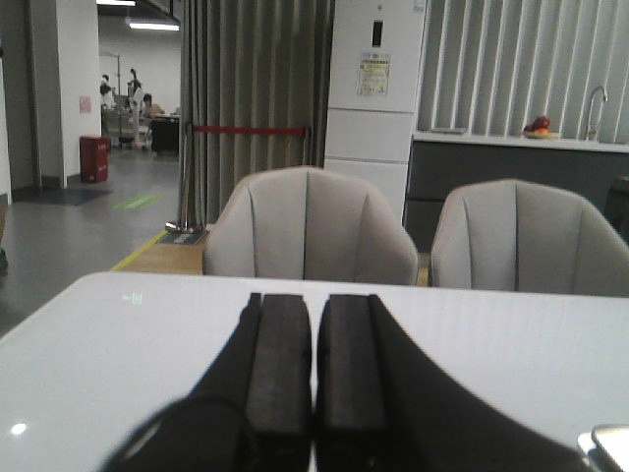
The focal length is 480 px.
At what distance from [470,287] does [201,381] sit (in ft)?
3.832

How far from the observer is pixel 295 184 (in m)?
1.184

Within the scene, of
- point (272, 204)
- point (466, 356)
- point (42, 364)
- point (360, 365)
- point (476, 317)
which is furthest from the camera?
point (272, 204)

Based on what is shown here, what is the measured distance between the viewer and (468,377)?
1.962 feet

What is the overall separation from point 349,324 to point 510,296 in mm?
867

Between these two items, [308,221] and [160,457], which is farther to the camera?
[308,221]

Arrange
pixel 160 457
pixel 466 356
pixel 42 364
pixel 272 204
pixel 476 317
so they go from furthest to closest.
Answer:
pixel 272 204 > pixel 476 317 > pixel 466 356 > pixel 42 364 > pixel 160 457

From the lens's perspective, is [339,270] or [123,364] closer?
[123,364]

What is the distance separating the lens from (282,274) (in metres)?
1.154

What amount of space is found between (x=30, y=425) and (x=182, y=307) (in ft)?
0.957

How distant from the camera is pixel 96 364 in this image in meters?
0.582

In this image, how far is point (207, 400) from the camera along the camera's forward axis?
7.3cm

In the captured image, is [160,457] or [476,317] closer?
[160,457]

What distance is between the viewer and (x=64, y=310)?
70.3 centimetres

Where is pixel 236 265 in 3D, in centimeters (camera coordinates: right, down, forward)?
(-17.6, 11.6, 107.5)

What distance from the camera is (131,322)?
0.687m

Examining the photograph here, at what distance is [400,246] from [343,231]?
145mm

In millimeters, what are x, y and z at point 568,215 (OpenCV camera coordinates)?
(614, 4, 1178)

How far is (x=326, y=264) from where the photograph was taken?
1165 mm

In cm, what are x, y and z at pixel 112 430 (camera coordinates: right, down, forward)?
(-19.7, 21.0, 47.2)

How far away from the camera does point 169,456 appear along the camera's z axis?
61mm

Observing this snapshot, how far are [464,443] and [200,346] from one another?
615 mm

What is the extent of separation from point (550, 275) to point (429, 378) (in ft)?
4.056
